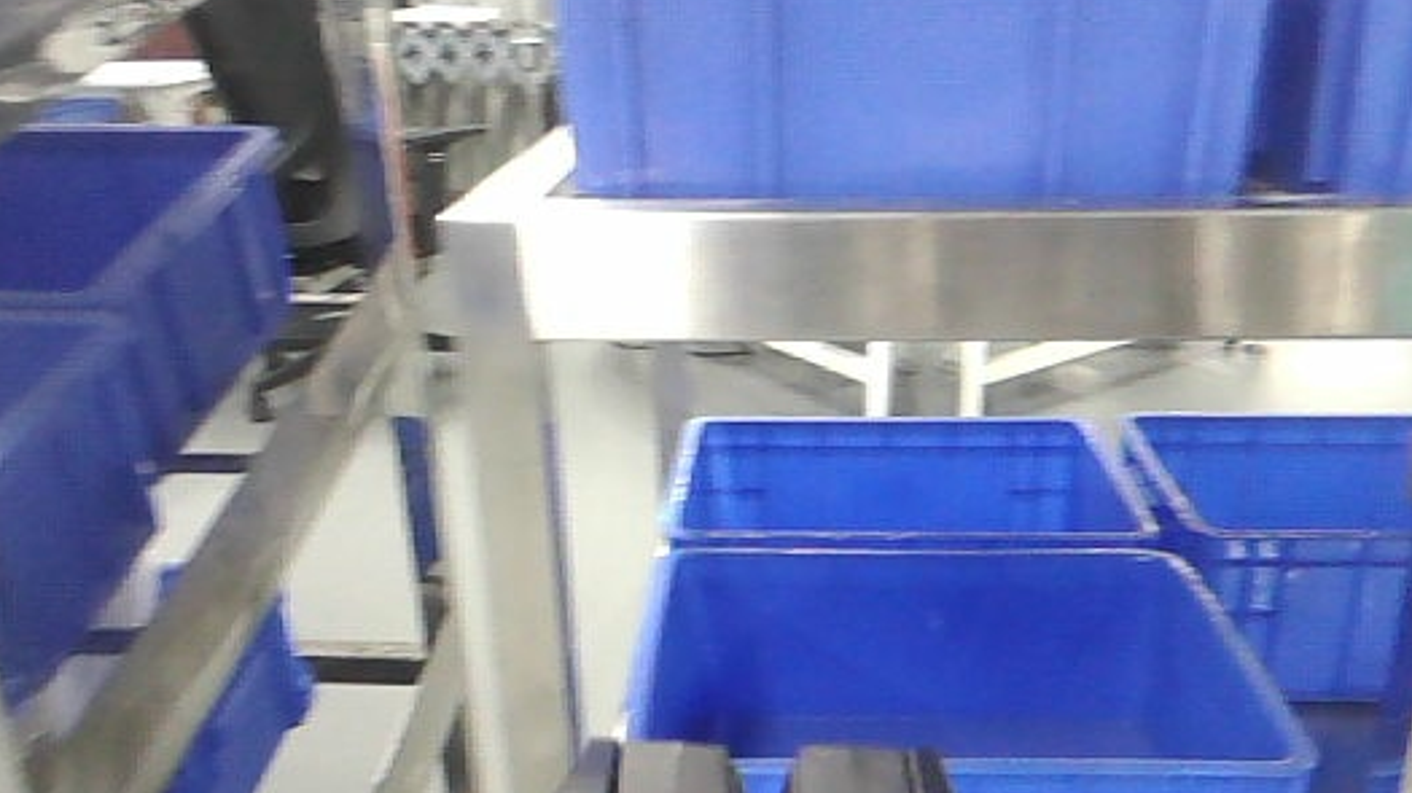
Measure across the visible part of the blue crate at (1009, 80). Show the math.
True size ≈ 31.8 cm
Opposite edges: (566, 80), (1254, 80)
Apparent size = 1254 - 566 = 688 px
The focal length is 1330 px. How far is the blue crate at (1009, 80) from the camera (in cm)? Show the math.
Distance from the camera = focal length * true size / apparent size = 1330 * 31.8 / 688 = 61.5 cm
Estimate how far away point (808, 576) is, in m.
1.07
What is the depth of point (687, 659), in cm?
105.0
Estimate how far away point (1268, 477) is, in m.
1.37
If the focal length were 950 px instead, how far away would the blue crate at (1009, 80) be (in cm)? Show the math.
Distance from the camera = focal length * true size / apparent size = 950 * 31.8 / 688 = 43.9 cm
